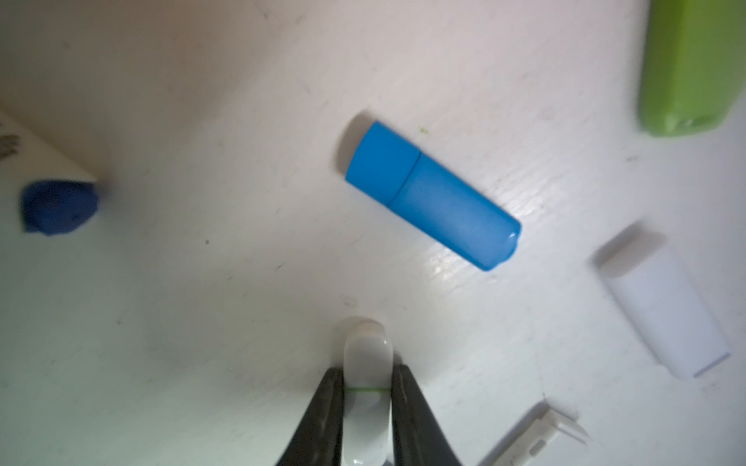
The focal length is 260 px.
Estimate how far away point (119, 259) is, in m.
0.079
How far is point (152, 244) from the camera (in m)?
0.078
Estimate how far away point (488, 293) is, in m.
0.083
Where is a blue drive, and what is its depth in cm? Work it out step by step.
Pixel: (392, 172)
Edges: (357, 147), (513, 251)
Size in the image = √((513 − 357)² + (251 − 147)²) = 187 px
Physical size ≈ 4.9 cm
Depth = focal length × physical size ÷ size in the image = 260 × 4.9 ÷ 187 = 6.8 cm
